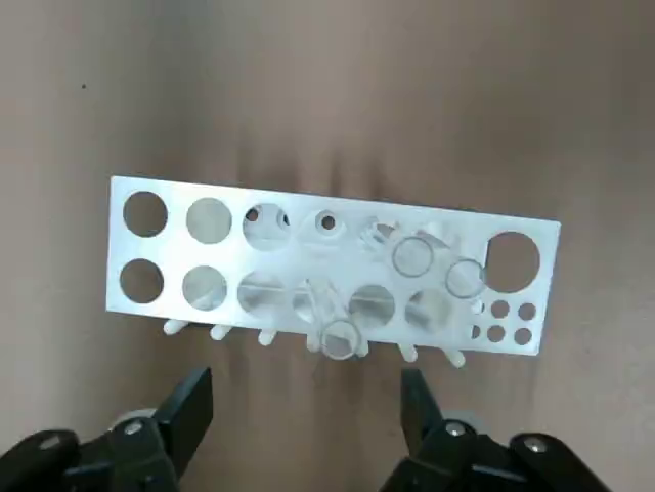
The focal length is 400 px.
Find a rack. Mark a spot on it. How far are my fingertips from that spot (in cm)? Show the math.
Where the fingertips would meet: at (308, 380), depth ≈ 15.6 cm
Rack: at (154, 251), depth ≈ 19.6 cm
Forward = object depth - fingertip depth = 19.6 - 15.6 = 4.0 cm
Right of the fingertips ≈ -7.9 cm
Down from the fingertips ≈ -5.1 cm
Straight-line distance = √(forward² + right² + down²) = √(4.0² + (-7.9)² + (-5.1)²) = 10.2 cm
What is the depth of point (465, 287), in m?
0.180
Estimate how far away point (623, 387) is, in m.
0.299
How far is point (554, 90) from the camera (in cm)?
27.5
